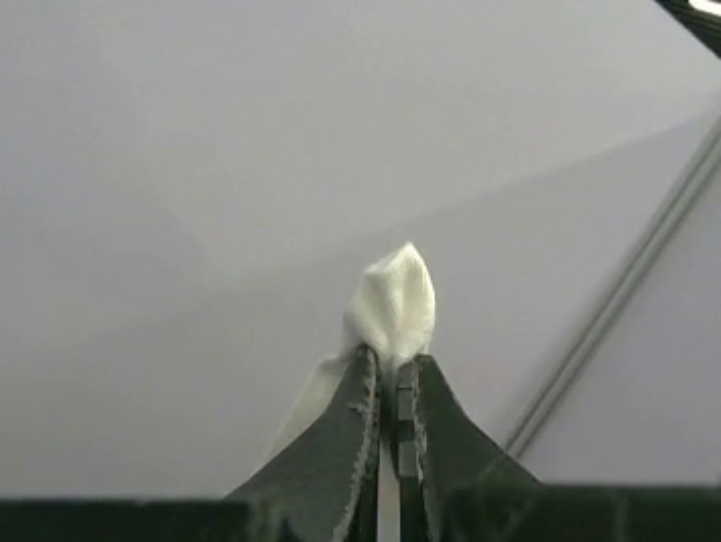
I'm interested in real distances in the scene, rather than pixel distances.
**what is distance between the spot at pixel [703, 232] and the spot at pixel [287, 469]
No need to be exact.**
about 112 cm

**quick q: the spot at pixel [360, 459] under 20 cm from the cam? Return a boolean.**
true

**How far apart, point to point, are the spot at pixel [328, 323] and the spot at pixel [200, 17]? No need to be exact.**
about 40 cm

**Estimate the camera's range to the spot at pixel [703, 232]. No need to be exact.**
about 109 cm

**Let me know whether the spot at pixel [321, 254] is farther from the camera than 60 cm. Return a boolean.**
true

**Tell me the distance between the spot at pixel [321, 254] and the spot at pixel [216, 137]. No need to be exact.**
about 20 cm

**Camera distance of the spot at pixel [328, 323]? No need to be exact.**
about 100 cm

